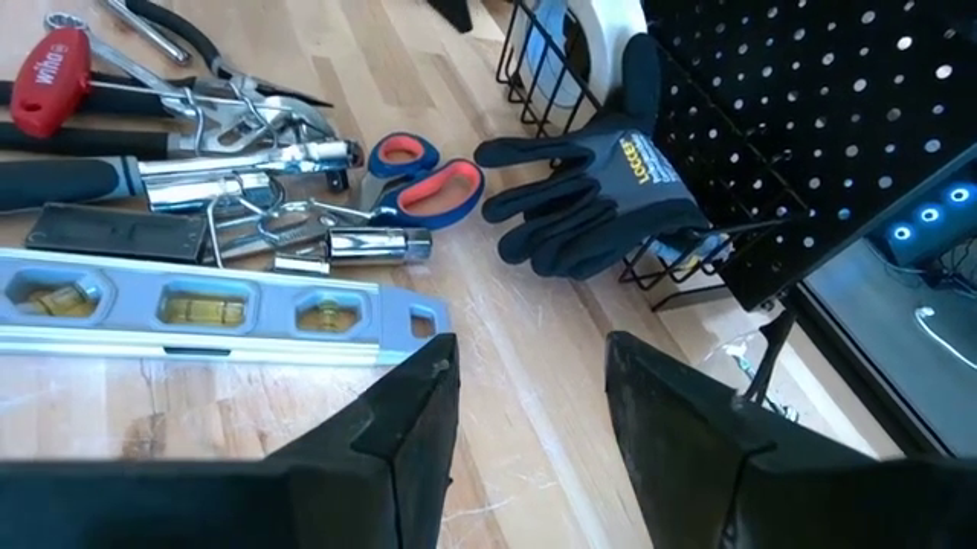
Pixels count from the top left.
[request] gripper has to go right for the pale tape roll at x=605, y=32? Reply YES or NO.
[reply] YES
